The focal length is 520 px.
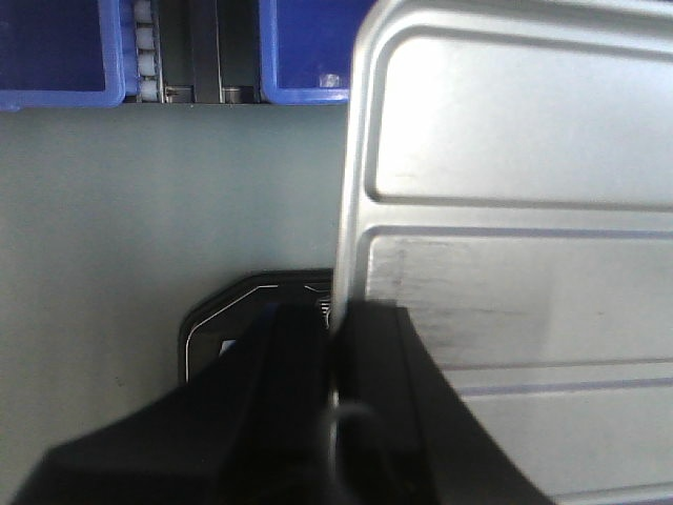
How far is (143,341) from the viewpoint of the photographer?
105.4cm

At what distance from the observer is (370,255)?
129mm

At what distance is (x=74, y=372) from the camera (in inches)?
39.49

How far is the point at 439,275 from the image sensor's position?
0.439 ft

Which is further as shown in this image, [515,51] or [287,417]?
[515,51]

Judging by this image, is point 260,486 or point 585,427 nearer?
point 260,486

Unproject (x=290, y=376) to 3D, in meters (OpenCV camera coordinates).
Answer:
(-0.006, 0.025, 0.087)

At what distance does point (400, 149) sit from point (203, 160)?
2.838 feet

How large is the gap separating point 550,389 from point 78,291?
0.947 m

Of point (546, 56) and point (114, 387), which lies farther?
point (114, 387)

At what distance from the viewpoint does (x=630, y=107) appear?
0.132 meters

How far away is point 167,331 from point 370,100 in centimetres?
98.0

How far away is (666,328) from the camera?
150 millimetres

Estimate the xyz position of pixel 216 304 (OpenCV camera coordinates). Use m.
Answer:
(-0.177, 0.124, 0.839)

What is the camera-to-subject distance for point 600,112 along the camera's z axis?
0.131 metres

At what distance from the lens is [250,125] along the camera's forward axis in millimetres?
989

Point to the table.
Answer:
(126, 210)

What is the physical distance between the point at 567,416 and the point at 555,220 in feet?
0.196
